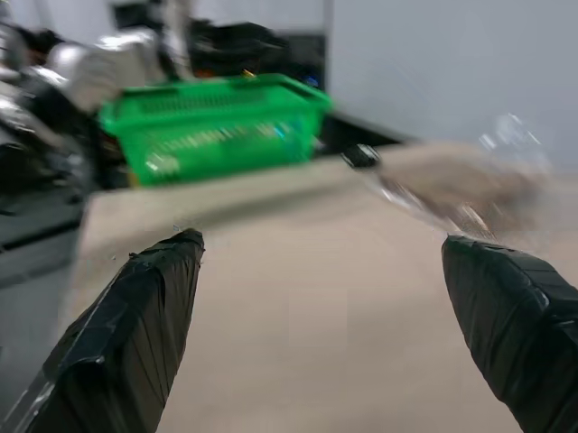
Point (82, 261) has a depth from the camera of 43.9cm.
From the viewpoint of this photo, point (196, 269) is 9.7cm away.
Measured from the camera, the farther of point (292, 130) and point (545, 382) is point (292, 130).
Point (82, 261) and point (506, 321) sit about 47.4cm from each other.
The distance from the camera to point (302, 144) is 69.3cm.
